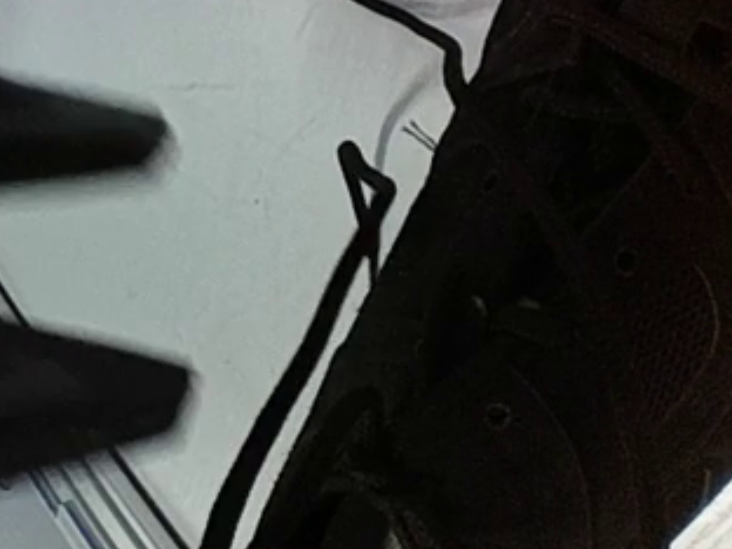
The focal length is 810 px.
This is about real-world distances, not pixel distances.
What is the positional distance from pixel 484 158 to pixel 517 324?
0.100 feet

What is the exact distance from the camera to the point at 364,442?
13.4cm

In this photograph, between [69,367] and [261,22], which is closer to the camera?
[69,367]

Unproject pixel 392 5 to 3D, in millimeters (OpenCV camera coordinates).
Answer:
(10, -79, 233)

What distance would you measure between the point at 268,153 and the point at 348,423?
159 mm

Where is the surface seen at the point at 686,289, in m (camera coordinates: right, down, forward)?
(0.051, 0.003, 0.122)

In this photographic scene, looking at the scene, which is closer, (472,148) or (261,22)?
(472,148)

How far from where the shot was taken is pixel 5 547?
56.0cm

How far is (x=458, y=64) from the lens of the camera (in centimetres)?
22.3

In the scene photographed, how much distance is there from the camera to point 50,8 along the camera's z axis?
1.194 feet

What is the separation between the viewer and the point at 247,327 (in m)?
0.32

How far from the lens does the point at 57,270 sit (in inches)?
16.44

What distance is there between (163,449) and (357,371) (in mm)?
258

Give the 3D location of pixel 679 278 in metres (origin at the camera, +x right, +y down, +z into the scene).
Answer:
(0.050, 0.001, 0.122)

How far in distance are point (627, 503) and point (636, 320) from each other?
3.6cm

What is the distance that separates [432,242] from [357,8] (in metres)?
0.13

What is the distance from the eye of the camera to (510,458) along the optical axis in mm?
126

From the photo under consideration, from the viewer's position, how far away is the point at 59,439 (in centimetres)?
11.2

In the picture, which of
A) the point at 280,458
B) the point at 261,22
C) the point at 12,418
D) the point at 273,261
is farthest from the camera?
the point at 280,458

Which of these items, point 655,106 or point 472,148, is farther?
point 472,148

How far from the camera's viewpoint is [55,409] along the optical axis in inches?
4.38

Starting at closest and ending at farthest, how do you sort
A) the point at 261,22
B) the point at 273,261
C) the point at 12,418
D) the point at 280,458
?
the point at 12,418 → the point at 261,22 → the point at 273,261 → the point at 280,458

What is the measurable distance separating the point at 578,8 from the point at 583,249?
3.9 cm
